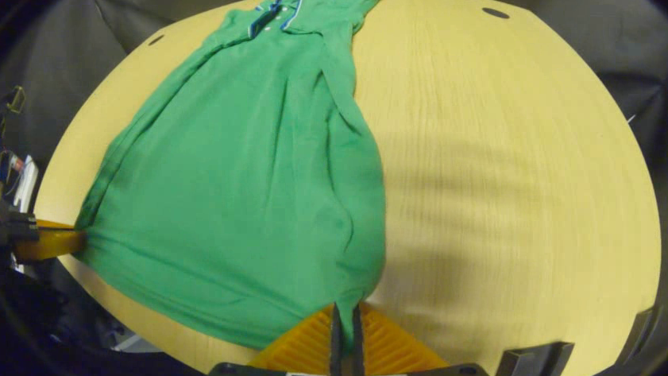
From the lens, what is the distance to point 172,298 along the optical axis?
0.478 ft

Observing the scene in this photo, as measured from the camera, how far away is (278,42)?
27.5 cm

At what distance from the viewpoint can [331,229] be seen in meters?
0.152

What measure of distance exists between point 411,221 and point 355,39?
0.837 ft

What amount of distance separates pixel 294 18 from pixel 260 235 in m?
0.355

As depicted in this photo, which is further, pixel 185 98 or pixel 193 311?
pixel 185 98

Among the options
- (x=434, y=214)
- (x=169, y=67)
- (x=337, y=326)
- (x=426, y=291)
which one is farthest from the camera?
(x=169, y=67)

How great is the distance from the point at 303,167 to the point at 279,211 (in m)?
0.038

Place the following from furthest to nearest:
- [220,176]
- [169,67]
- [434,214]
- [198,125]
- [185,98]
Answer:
[169,67] > [185,98] > [198,125] > [220,176] > [434,214]

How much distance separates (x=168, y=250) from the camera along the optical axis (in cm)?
16.2

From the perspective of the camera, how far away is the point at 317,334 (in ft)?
0.331

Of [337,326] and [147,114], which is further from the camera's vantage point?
[147,114]

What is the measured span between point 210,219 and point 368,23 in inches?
13.12

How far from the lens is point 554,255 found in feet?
0.393

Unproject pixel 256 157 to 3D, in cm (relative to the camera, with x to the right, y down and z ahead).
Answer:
(-5.9, -2.6, 18.7)

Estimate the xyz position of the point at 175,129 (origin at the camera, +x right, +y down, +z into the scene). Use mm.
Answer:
(-167, -70, 221)

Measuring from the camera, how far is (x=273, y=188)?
0.569ft

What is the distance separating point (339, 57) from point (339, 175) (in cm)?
15.5

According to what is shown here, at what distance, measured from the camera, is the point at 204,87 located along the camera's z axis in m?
0.249

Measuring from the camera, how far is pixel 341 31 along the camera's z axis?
0.847 feet

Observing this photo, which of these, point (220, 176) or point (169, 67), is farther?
point (169, 67)

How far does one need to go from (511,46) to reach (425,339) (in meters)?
0.389

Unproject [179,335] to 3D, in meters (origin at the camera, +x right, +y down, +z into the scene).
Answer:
(-0.124, 0.128, 0.137)
